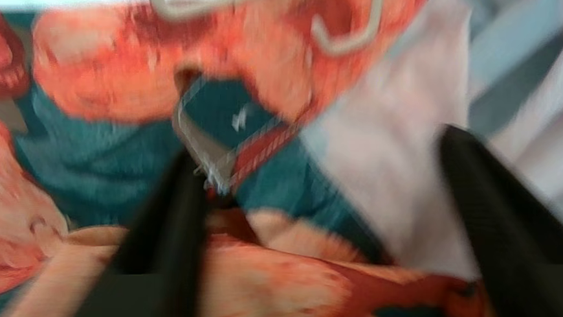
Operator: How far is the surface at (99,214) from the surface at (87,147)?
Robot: Around 2.8 centimeters.
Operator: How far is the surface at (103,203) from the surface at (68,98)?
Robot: Around 4.6 centimeters.
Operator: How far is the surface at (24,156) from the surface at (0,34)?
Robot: Around 5.6 centimeters.
